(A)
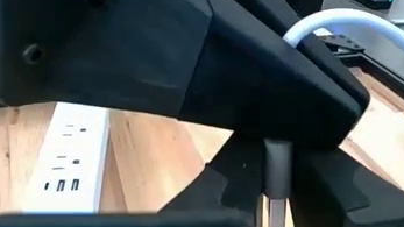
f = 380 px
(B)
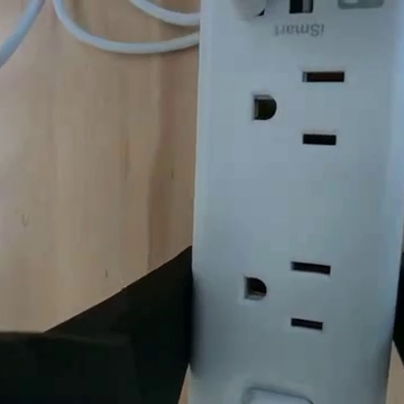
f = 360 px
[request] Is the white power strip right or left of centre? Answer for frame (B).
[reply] right
